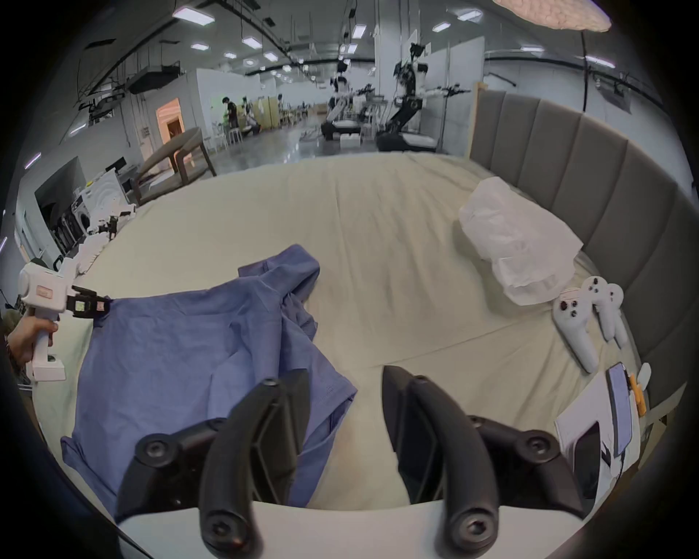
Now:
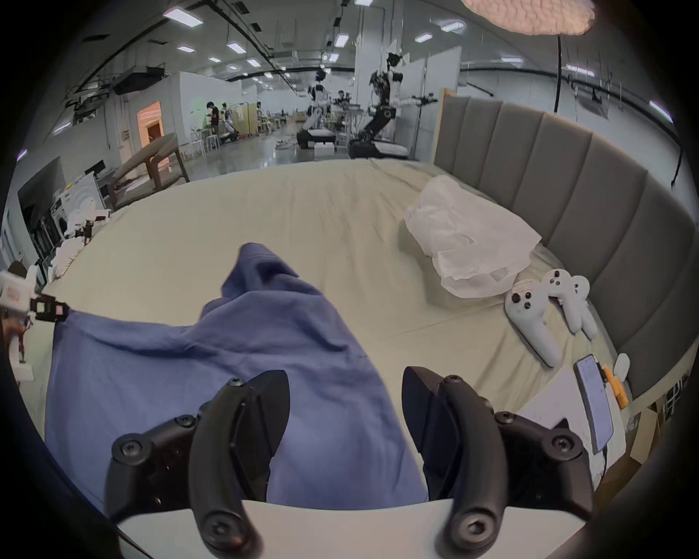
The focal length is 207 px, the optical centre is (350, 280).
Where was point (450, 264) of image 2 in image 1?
[510, 271]
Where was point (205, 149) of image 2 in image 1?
[227, 143]
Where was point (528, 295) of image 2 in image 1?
[574, 303]
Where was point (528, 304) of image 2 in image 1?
[574, 312]
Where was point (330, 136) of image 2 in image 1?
[355, 127]
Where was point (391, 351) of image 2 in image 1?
[461, 359]
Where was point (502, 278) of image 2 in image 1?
[553, 286]
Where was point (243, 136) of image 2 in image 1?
[265, 129]
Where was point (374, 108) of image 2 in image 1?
[400, 99]
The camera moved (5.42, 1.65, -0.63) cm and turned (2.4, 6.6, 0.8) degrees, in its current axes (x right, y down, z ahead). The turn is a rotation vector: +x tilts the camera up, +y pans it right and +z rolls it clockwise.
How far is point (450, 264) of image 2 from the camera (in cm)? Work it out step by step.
In image 1: (510, 271)
Lens distortion: too large to triangulate
Depth ≈ 25.5 cm
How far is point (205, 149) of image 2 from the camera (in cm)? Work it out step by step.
In image 1: (227, 143)
Lens distortion: too large to triangulate
Depth ≈ 403.9 cm
